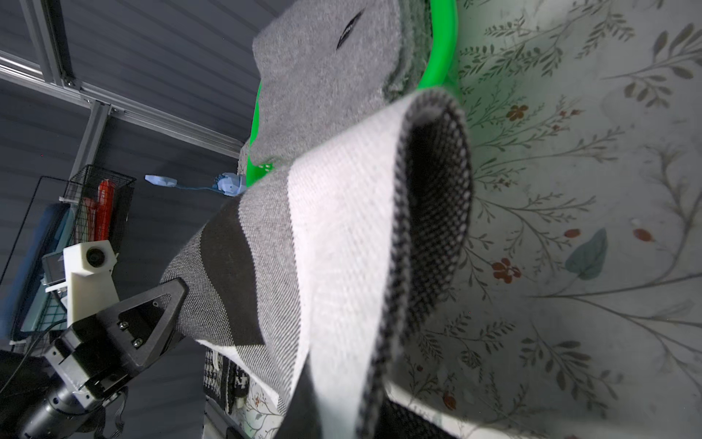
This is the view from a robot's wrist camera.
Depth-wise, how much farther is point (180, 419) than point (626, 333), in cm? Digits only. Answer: 48.5
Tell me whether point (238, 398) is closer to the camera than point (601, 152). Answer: Nope.
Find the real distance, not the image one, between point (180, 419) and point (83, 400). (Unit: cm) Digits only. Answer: 58.7
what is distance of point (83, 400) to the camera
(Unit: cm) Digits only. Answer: 20.7
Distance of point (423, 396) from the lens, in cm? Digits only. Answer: 23.7
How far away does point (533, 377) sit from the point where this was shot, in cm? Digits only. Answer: 17.9
